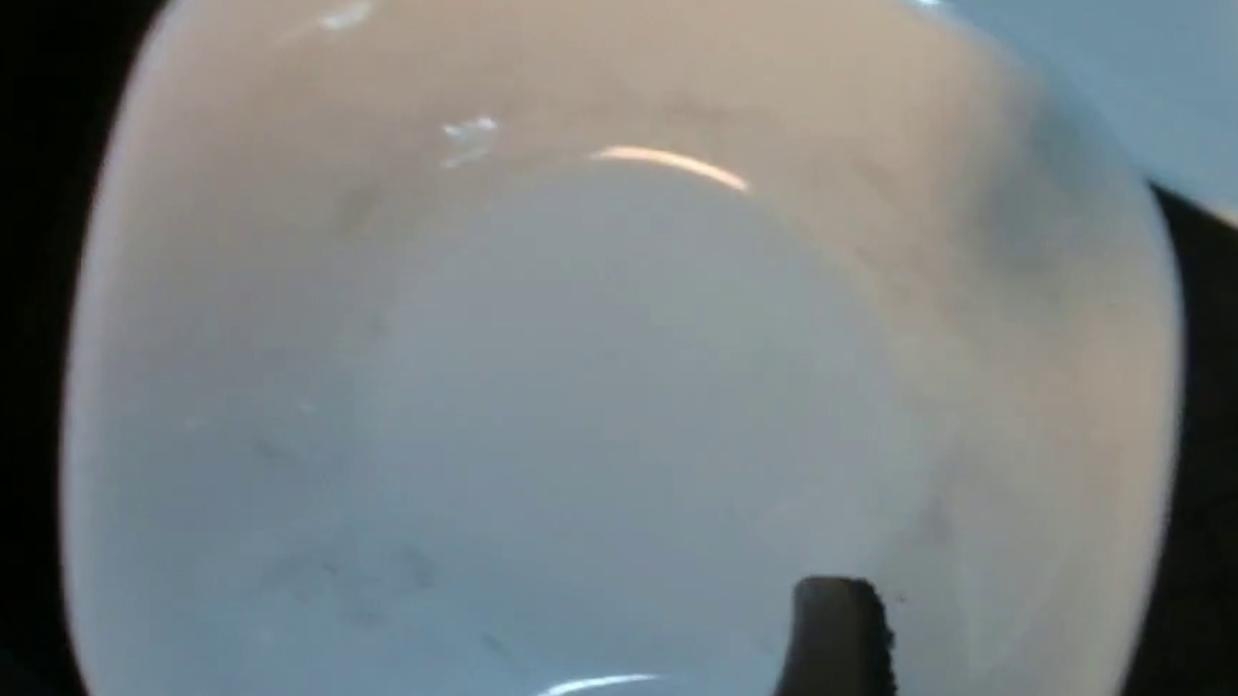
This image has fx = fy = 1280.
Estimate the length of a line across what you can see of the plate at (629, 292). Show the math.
Actual size ≈ 12.7 cm
Edge pixels: (70, 363), (1177, 363)
Size in pixels = 1177 - 70 = 1107 px
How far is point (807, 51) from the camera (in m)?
0.151
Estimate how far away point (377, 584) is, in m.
0.174
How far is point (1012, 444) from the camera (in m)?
0.158
